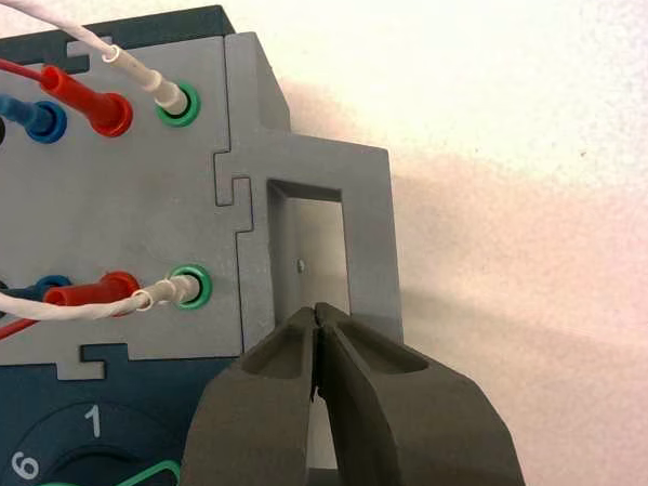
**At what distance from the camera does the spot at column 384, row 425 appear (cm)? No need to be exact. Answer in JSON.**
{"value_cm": 7}

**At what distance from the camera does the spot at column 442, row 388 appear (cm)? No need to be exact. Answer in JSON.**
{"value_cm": 8}

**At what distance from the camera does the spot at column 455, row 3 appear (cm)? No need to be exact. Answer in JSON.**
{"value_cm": 22}

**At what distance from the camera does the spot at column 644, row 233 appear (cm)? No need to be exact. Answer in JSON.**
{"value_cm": 21}

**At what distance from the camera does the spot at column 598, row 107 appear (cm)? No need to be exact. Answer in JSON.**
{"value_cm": 21}

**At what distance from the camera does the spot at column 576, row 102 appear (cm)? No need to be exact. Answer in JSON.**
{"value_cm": 21}

